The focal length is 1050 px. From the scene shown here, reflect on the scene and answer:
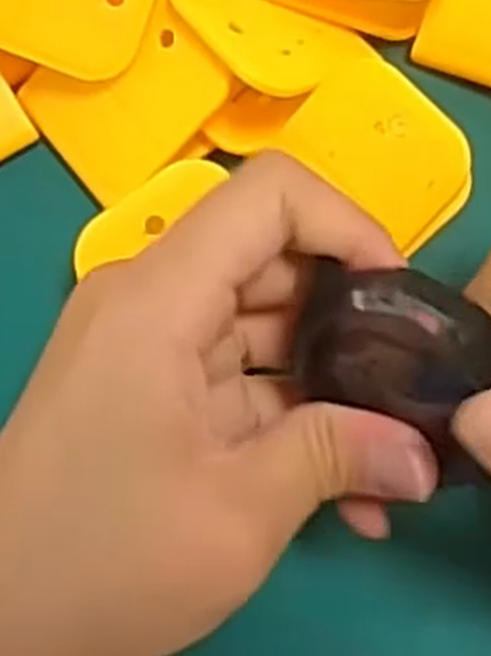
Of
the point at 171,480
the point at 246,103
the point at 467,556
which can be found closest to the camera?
the point at 171,480

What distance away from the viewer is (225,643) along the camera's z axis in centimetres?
26.5

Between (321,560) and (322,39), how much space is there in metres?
0.14

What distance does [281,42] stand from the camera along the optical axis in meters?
0.28

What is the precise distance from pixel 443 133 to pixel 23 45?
0.11 meters

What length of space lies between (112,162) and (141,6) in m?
0.04

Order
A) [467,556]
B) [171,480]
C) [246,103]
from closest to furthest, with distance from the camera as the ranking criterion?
1. [171,480]
2. [467,556]
3. [246,103]

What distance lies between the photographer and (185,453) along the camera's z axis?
0.20m

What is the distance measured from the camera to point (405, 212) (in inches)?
10.75

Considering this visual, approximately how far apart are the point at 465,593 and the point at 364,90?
0.13 meters

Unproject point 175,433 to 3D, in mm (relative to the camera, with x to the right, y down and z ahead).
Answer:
(-13, 20, 198)

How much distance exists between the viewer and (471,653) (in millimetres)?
264

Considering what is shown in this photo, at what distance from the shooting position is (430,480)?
0.687ft

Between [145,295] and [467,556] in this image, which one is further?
[467,556]

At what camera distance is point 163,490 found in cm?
19.6

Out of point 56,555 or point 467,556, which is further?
point 467,556

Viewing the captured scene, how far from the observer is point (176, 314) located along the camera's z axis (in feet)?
0.65

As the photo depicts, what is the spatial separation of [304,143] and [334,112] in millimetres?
12

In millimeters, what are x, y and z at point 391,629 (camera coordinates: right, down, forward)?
(36, 75, 266)

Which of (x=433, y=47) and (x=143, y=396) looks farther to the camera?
(x=433, y=47)

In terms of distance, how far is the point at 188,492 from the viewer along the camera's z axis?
19.7cm

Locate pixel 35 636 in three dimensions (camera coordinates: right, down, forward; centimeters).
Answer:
(-3.9, 5.7, 20.1)

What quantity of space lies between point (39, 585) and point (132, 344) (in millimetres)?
48
